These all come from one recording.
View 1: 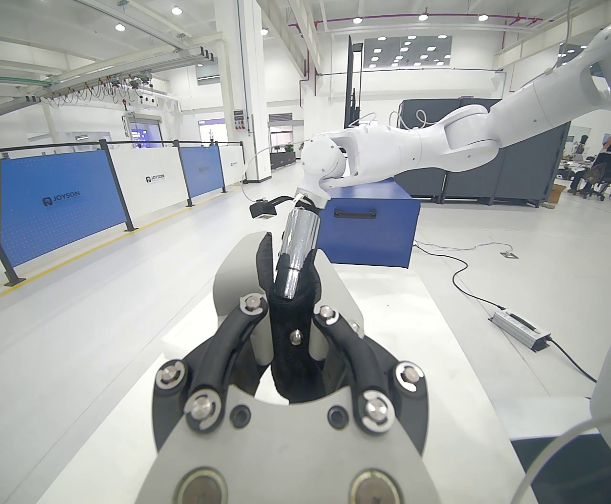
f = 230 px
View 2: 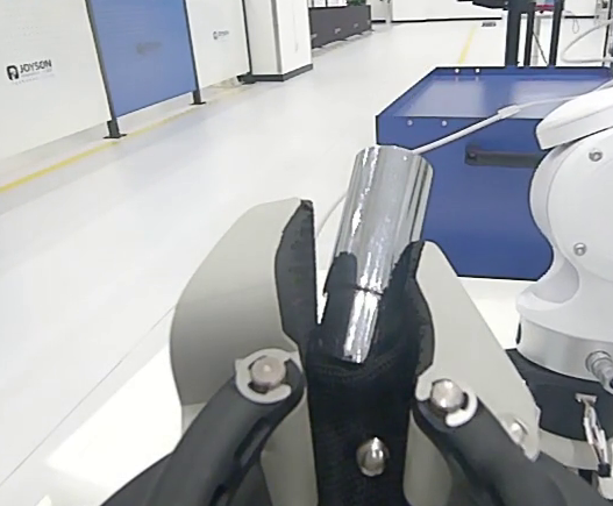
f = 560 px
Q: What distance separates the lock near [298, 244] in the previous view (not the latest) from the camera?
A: About 0.13 metres
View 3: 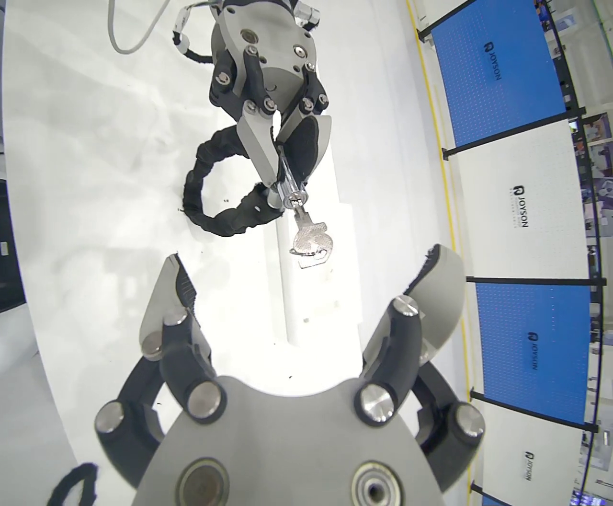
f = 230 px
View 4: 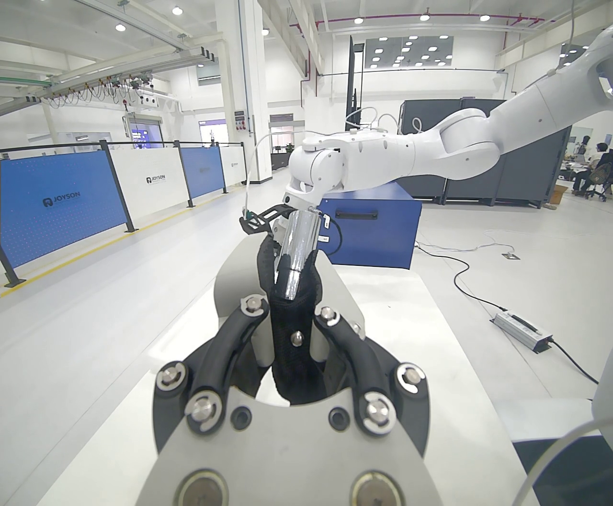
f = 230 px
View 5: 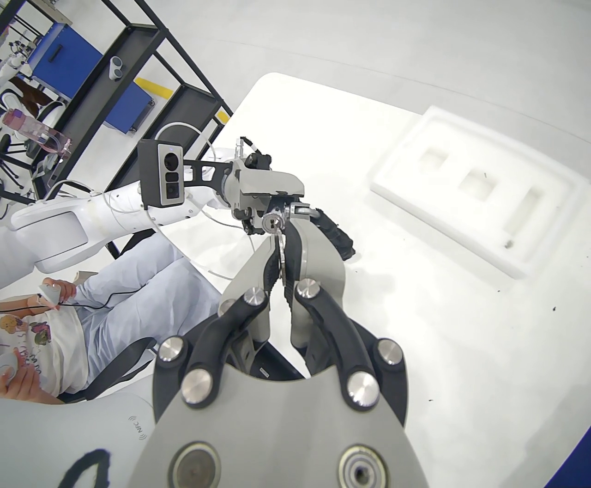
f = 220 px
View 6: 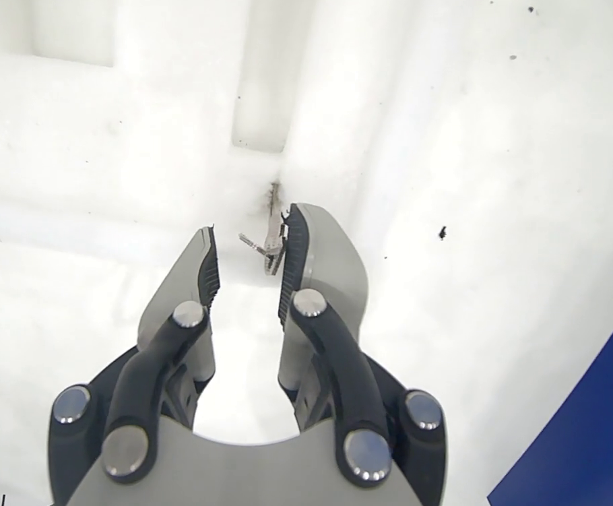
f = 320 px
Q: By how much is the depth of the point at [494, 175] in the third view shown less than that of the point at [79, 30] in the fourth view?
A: 1.46 metres
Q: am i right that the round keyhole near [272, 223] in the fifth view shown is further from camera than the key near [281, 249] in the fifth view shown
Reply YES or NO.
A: YES
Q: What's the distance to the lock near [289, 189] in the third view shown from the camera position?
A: About 0.16 metres
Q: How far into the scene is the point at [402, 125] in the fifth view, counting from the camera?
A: About 0.49 metres
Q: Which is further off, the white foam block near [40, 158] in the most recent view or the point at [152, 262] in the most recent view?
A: The point at [152, 262] in the most recent view
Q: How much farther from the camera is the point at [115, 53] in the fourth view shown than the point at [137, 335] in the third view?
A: 4.65 metres
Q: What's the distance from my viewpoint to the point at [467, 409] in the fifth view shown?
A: About 0.33 metres
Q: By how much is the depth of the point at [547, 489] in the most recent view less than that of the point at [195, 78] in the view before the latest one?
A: 1.58 metres
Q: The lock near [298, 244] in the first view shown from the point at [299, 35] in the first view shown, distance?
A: About 9.20 metres
